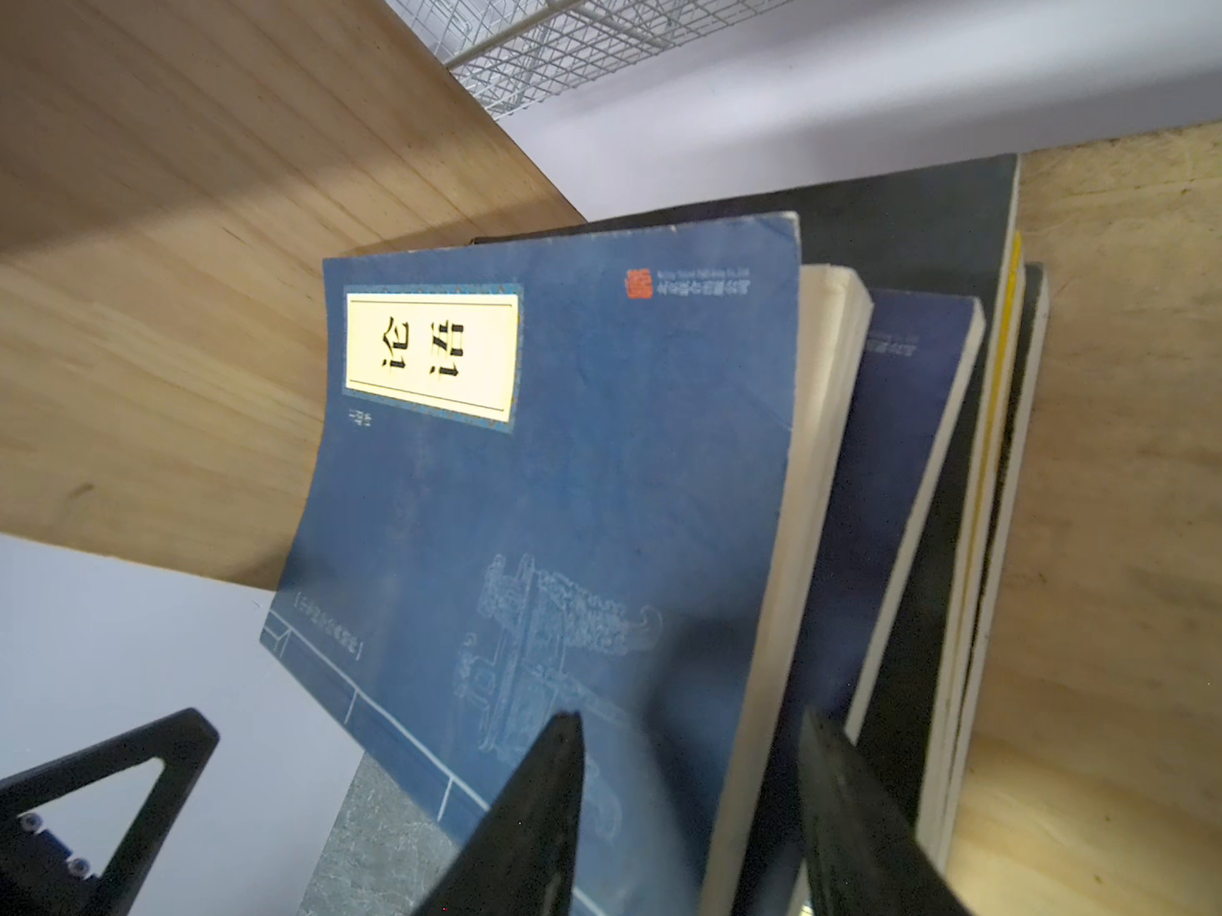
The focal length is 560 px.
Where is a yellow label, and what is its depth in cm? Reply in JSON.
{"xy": [433, 346], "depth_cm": 16.2}
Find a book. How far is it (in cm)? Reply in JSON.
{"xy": [560, 527], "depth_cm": 12.2}
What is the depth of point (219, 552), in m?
0.19
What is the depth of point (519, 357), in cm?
13.9
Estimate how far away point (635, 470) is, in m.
0.11
